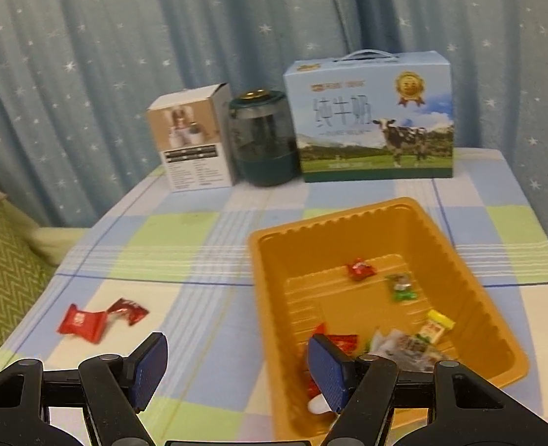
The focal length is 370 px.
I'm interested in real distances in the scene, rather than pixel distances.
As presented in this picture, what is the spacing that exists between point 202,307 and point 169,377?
4.28 inches

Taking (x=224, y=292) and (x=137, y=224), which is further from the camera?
(x=137, y=224)

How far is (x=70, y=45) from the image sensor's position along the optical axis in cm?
81.2

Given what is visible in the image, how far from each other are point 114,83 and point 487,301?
0.962 metres

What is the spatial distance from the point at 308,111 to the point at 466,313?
0.408 m

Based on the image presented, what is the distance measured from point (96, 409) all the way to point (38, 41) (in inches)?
46.11

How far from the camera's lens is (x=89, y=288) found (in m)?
0.523

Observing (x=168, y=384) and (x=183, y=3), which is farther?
(x=183, y=3)

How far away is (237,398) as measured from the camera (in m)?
0.335

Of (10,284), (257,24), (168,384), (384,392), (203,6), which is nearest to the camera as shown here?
(384,392)

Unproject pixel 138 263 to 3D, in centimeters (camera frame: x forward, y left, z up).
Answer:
(55.7, 21.4, -6.2)

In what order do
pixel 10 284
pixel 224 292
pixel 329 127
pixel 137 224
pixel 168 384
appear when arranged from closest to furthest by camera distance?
pixel 168 384
pixel 224 292
pixel 329 127
pixel 137 224
pixel 10 284

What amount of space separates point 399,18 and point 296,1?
201 mm

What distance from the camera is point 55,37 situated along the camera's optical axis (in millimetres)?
796

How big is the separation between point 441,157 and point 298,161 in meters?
0.259

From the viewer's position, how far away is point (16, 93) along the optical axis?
95.1 centimetres

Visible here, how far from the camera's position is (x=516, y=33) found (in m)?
0.570

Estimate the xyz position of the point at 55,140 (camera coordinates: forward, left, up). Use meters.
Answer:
(1.059, 0.720, 0.294)

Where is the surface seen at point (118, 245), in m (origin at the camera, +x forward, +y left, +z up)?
(0.610, 0.274, -0.038)

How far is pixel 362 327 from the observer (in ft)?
1.240

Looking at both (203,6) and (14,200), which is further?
(14,200)

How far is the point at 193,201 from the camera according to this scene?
2.278ft

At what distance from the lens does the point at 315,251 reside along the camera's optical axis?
449 millimetres
